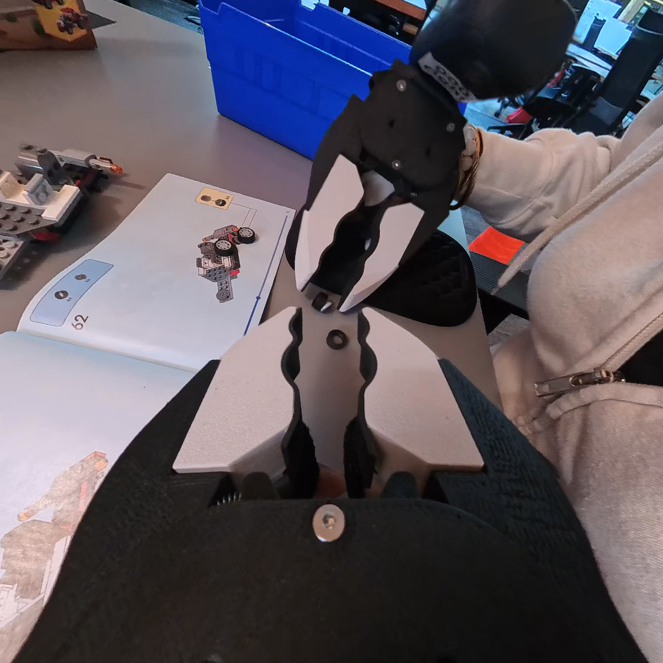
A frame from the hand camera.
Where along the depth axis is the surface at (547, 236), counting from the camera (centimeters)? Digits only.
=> 22.6
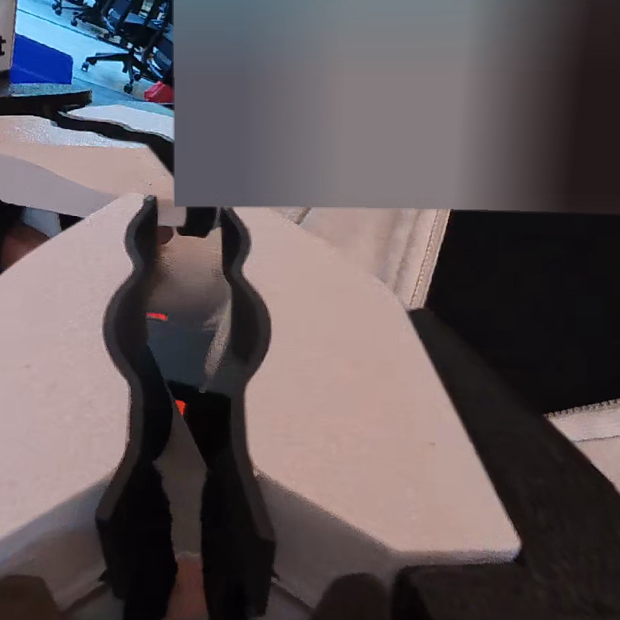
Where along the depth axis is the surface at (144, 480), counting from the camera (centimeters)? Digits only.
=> 26.9
